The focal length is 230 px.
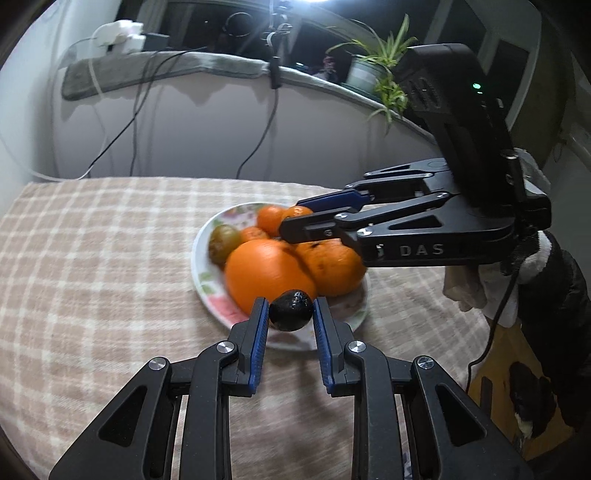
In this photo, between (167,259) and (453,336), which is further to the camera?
(453,336)

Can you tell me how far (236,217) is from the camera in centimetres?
24.5

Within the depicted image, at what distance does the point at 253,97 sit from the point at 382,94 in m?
0.265

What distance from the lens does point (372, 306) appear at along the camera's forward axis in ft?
0.817

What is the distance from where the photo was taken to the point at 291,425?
13.5cm

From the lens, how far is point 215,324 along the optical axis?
180 millimetres

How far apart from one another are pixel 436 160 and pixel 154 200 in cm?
32.2

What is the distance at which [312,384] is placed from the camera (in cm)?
16.4

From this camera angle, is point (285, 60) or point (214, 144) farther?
point (285, 60)

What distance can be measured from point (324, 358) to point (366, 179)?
0.497ft

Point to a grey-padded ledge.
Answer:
(166, 67)

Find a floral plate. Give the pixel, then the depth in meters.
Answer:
(201, 236), 0.203 meters

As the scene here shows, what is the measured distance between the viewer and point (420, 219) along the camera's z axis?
9.5cm

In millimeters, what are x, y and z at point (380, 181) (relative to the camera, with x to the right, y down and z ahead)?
(67, -48, 158)

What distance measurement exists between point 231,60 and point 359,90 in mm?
344

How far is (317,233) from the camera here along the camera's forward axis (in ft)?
0.464

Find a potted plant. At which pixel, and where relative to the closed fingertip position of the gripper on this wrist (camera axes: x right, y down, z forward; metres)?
(373, 74), offset (0.214, -0.482, 0.309)

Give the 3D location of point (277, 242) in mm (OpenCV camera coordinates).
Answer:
(-11, -3, 187)

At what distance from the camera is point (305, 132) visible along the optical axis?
1.578 ft

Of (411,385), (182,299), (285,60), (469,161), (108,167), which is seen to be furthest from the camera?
(285,60)
